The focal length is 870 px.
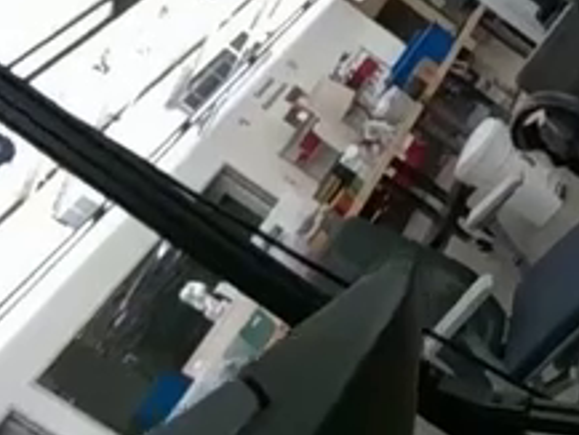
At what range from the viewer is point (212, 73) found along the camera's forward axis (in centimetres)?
490.3

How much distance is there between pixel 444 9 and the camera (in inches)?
216.15

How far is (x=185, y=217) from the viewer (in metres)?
0.734

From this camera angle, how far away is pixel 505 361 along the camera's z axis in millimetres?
2323

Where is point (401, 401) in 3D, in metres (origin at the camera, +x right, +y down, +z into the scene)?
(0.012, 0.019, 0.091)

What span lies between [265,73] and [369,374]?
492.8 centimetres

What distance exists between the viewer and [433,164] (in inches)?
191.21

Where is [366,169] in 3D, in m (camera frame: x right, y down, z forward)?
(0.435, -0.266, 4.835)

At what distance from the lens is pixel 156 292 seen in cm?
493.3

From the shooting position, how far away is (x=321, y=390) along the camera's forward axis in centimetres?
7.2

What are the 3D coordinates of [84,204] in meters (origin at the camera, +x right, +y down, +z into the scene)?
(-1.060, -0.082, 5.018)

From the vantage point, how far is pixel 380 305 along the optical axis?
90mm

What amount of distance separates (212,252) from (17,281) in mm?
4373

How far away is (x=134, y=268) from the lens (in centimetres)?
494.1
